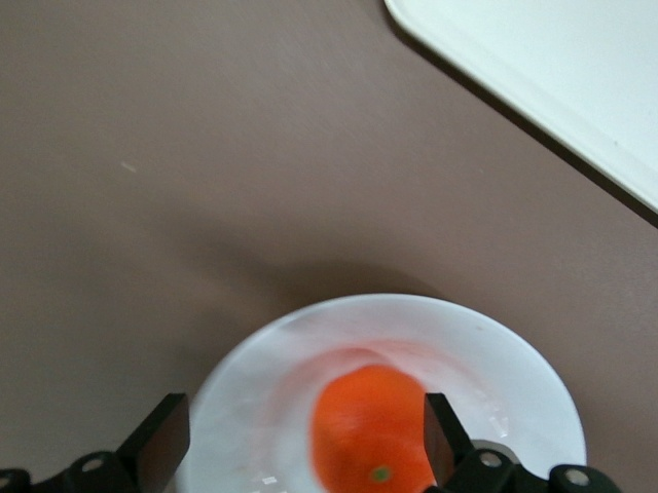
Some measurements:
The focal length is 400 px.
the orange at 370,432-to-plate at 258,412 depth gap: 0.03 m
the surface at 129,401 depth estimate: 0.25 m
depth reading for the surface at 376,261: 0.23 m
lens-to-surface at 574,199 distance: 0.22 m
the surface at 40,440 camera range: 0.25 m
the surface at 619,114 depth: 0.21 m
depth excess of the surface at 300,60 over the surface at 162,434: 0.08 m
